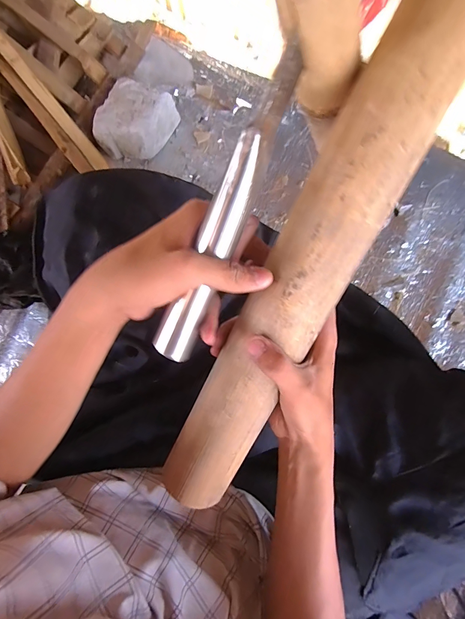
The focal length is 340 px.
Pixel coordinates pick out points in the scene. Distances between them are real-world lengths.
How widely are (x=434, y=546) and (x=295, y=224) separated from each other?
1.272ft

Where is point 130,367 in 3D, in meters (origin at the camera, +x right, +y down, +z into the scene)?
(-0.124, 0.071, 0.416)

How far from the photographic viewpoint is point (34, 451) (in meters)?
0.339

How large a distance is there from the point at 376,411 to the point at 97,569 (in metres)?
0.346

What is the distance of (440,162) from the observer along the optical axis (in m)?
0.677

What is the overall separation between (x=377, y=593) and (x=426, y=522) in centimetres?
9.8

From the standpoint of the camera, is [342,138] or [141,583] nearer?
[342,138]

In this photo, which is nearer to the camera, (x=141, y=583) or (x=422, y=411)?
(x=141, y=583)

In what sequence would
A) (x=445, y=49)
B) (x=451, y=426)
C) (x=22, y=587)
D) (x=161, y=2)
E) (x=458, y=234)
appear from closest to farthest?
1. (x=445, y=49)
2. (x=22, y=587)
3. (x=451, y=426)
4. (x=458, y=234)
5. (x=161, y=2)

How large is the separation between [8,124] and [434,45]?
664 millimetres

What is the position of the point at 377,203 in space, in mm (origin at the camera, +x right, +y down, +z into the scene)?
(102, -74, 241)

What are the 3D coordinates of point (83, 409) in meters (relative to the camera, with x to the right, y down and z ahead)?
(-0.177, 0.120, 0.409)

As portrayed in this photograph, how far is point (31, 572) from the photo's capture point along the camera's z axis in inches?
9.56

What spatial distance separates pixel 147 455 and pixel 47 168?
538 mm

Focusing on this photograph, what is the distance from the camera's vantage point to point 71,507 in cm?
34.9

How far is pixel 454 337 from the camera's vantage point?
0.602 m

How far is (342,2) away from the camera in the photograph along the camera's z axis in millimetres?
189

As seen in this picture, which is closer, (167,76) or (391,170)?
(391,170)

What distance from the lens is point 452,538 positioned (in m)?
0.375

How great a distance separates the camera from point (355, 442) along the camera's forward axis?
42.3 cm

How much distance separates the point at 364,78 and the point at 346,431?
0.370 metres

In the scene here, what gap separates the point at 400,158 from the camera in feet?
0.753

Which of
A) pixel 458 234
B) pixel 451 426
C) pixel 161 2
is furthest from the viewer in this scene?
pixel 161 2
